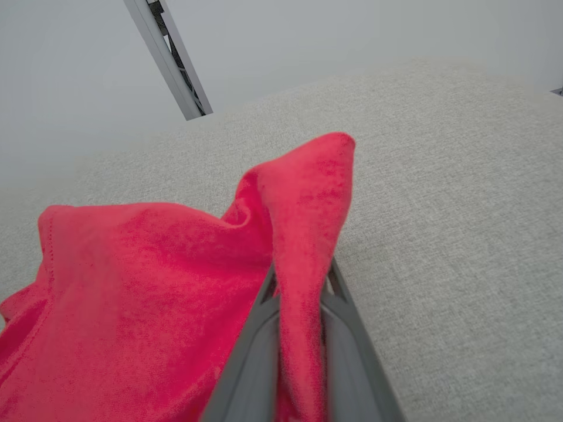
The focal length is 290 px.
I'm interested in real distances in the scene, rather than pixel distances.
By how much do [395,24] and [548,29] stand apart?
38.0cm

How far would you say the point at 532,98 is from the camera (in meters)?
0.242

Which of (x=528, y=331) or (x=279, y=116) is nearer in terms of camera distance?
(x=528, y=331)

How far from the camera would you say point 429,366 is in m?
0.113

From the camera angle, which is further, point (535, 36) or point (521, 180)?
point (535, 36)

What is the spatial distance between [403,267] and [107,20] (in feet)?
2.264

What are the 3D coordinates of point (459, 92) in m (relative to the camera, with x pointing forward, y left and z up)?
(0.280, -0.173, 0.116)

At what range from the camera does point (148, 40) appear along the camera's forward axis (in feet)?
1.967

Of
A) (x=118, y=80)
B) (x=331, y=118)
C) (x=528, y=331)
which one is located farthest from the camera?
(x=118, y=80)

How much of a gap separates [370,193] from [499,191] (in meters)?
0.078

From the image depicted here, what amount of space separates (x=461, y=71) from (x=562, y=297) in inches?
11.52

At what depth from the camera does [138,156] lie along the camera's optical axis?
1.110 feet

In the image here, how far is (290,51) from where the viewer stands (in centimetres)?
64.2

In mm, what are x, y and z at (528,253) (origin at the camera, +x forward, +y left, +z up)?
(136, -125, -21)

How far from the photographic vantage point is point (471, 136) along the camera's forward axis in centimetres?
21.9

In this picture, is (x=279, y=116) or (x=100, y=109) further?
(x=100, y=109)

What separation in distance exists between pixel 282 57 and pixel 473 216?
596 millimetres

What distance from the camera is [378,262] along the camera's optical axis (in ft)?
0.514

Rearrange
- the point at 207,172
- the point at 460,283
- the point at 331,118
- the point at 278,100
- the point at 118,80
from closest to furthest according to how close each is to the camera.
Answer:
the point at 460,283
the point at 207,172
the point at 331,118
the point at 278,100
the point at 118,80

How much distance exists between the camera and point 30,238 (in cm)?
25.8

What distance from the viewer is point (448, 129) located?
0.767 ft

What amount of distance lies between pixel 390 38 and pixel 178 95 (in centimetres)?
47.7

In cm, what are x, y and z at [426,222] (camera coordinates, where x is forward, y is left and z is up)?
(16.7, -8.6, -0.7)
